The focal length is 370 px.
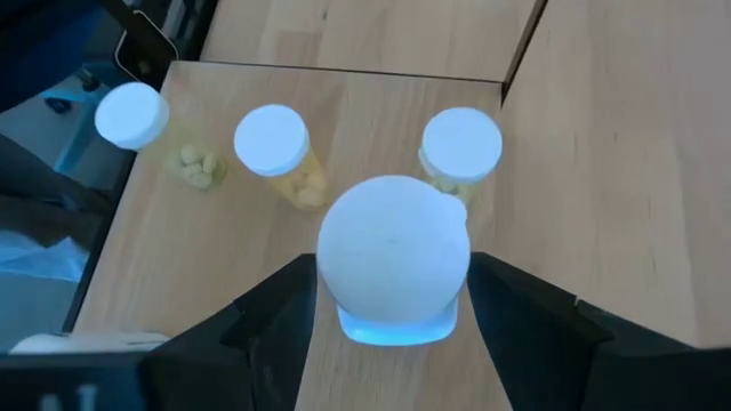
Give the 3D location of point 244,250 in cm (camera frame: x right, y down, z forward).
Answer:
(-6.0, 2.5, 18.6)

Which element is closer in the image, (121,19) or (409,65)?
(121,19)

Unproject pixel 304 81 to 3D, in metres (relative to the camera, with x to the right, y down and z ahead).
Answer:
(-0.034, -0.069, 0.211)

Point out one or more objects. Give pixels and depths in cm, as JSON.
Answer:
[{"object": "light-wood shelf", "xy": [377, 96], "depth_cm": 20.2}, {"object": "chunky white medicine bottle", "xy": [394, 257], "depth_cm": 9.0}]

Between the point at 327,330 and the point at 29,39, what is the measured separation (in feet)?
2.765

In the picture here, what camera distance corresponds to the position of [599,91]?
0.771 ft

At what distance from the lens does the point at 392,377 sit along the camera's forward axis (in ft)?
0.518

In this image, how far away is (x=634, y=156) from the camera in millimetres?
219

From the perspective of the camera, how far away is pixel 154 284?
0.186 m

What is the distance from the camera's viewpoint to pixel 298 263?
0.305 ft

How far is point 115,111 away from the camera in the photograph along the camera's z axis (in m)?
0.142

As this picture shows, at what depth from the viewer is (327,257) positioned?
0.304 feet

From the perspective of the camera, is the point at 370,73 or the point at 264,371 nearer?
the point at 264,371

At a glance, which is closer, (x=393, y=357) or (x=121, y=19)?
(x=393, y=357)

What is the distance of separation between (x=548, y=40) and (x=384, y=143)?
0.500 feet

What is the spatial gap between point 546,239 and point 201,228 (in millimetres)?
191

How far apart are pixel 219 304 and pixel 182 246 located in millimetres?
38

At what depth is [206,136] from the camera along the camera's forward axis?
0.207m
